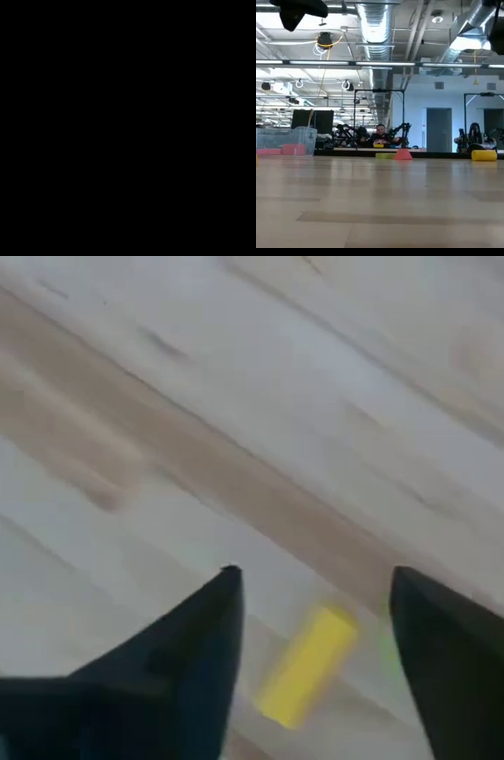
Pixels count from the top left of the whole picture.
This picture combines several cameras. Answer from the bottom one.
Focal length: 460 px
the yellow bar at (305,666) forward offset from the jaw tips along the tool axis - 0.112 metres
